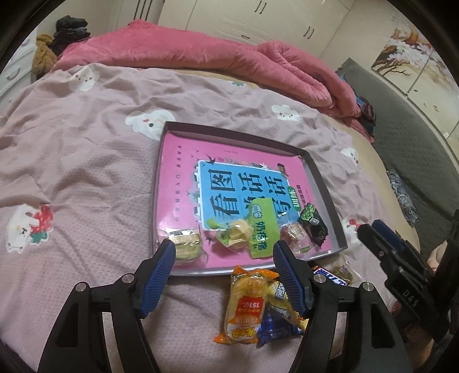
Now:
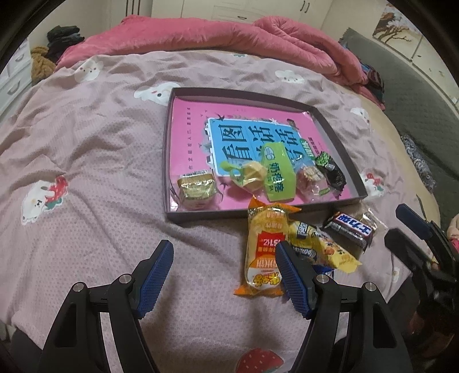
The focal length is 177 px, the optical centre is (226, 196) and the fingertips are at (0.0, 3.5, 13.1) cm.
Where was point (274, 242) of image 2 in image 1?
[253, 305]
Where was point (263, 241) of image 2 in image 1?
[243, 304]
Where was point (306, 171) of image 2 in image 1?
[291, 229]
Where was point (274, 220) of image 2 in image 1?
[255, 287]
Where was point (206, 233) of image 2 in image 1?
[191, 291]
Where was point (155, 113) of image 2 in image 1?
[145, 150]
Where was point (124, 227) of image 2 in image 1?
[112, 278]
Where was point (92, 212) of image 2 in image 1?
[79, 257]
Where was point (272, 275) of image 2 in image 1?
[249, 329]
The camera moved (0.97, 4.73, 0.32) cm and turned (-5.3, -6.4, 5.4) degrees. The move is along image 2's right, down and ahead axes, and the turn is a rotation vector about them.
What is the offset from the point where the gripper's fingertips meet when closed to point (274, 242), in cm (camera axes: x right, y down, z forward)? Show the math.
Same point in image 1: (253, 305)
Lens distortion: too large to triangulate
Depth ≈ 15.0 cm
Right of the camera ≈ 4.3 cm
Down from the camera ≈ 4.1 cm
Offset = (right, down, depth) - fingertips = (4.3, 4.1, 15.0) - (0.0, 3.5, 13.1) = (4.3, 0.6, 1.9) cm
If I closed now, would that point be between the fingertips? no
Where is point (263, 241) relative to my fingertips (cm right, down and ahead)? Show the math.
Same point in image 1: (243, 304)
Lens distortion: too large to triangulate
Depth ≈ 15.0 cm
Right of the camera ≈ 3.3 cm
Down from the camera ≈ 4.0 cm
Offset = (right, down, depth) - fingertips = (3.3, 4.0, 15.0) - (0.0, 3.5, 13.1) = (3.3, 0.5, 1.9) cm
If I closed now, would that point be between the fingertips? no
